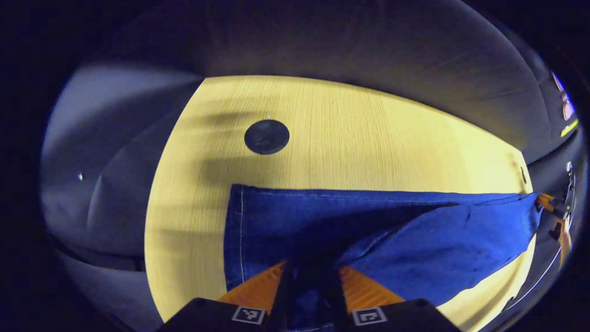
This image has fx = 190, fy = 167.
Prompt: What's the range from the camera to pixel (x=449, y=266)?
Response: 10.9 centimetres.

Prompt: Which one is more distant from the lens: pixel (x=426, y=190) or pixel (x=261, y=304)?
Response: Pixel (x=426, y=190) is deeper.

Prompt: what depth is pixel (x=435, y=280) at
Response: About 10.5 centimetres.

Prompt: How far away from the viewer does pixel (x=438, y=256) sit?
Response: It's about 11.9 centimetres away.

Prompt: Which is nearer to us in this shot, pixel (x=254, y=311) or pixel (x=429, y=261)?
Response: Pixel (x=254, y=311) sits closer.

